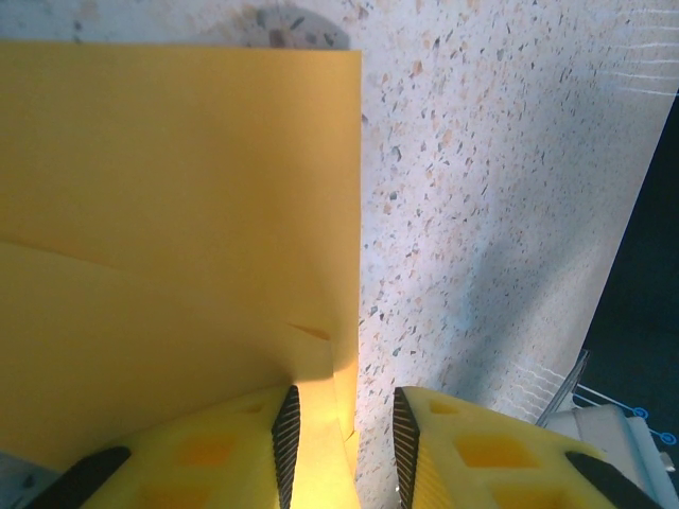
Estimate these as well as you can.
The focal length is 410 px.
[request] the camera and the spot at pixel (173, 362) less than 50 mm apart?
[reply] no
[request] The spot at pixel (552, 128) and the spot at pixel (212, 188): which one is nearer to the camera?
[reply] the spot at pixel (212, 188)
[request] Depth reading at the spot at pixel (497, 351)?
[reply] 227 mm
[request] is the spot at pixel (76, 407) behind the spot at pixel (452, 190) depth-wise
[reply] no
